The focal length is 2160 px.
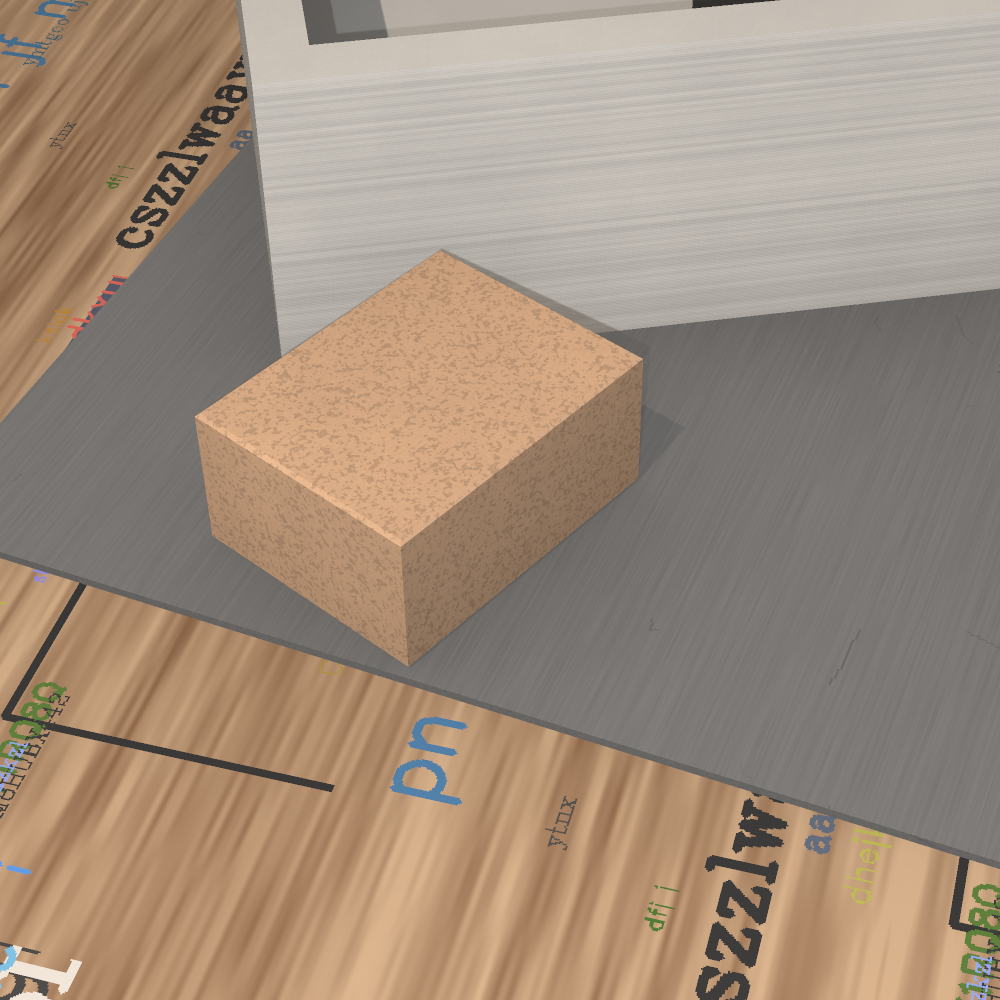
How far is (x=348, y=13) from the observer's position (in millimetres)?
596

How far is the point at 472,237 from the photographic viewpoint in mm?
474

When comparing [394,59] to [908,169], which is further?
[908,169]

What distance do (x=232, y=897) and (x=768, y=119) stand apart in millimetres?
201

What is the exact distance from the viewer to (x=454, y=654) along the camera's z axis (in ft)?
1.400

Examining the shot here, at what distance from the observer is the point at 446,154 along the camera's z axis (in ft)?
1.504

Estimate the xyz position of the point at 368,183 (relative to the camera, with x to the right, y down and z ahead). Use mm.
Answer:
(-28, -67, 460)

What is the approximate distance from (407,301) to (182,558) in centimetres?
7.1

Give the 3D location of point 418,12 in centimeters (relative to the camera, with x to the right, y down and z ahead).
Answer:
(-2.2, -13.4, 59.6)

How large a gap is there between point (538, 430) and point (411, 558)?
38 millimetres

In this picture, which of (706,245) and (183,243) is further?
(183,243)

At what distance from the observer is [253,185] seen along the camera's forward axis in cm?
54.3

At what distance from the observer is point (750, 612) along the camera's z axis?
434 millimetres

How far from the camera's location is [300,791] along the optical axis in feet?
1.328

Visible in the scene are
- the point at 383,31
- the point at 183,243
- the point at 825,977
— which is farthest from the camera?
the point at 383,31

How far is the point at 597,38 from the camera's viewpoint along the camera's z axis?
0.450 m

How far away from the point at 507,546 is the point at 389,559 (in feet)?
0.112
